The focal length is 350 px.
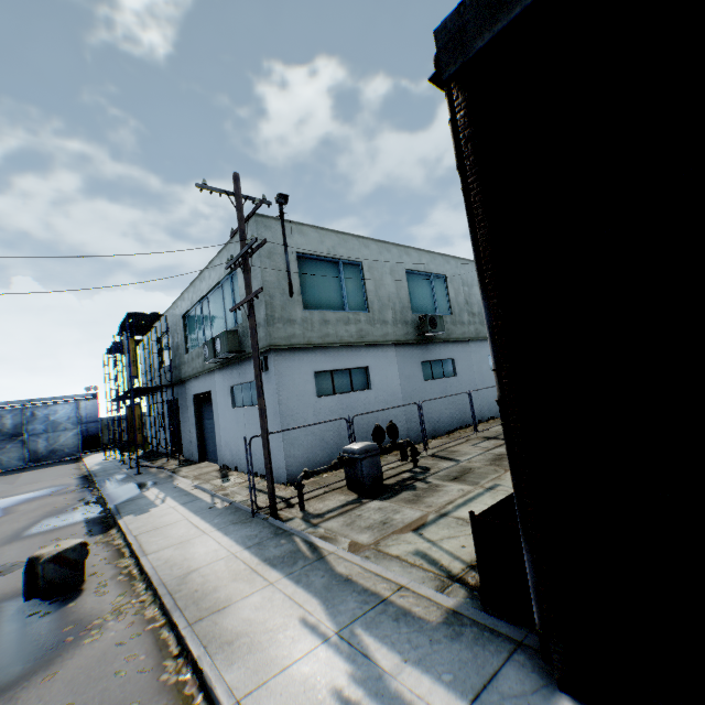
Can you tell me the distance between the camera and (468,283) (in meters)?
21.7

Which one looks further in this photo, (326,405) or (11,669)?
(326,405)

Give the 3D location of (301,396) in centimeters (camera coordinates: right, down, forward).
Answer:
(-193, 164, 1328)

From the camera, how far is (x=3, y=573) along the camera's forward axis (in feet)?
28.6

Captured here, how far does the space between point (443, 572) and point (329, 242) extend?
503 inches

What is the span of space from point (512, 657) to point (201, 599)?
15.9 feet

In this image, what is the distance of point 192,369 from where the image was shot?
2014 cm

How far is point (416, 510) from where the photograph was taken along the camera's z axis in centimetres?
858

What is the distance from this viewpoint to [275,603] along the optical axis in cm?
555

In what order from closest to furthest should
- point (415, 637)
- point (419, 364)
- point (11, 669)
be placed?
1. point (415, 637)
2. point (11, 669)
3. point (419, 364)

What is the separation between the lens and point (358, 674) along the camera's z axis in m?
3.97

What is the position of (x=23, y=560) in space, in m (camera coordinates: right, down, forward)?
(-8.80, 5.55, 9.43)

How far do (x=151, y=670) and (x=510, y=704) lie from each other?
4.53 meters

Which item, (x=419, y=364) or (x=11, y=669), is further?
(x=419, y=364)

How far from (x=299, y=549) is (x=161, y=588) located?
8.43 feet

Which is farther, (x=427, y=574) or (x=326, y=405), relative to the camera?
(x=326, y=405)

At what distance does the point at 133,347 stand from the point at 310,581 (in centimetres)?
1872

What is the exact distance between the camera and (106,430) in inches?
1487

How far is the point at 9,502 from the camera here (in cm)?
1738

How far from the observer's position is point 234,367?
15.7 meters

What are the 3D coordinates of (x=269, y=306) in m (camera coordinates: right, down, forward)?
(-3.03, -1.67, 12.85)

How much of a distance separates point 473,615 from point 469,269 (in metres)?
20.2

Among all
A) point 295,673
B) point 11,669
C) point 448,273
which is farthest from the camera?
point 448,273
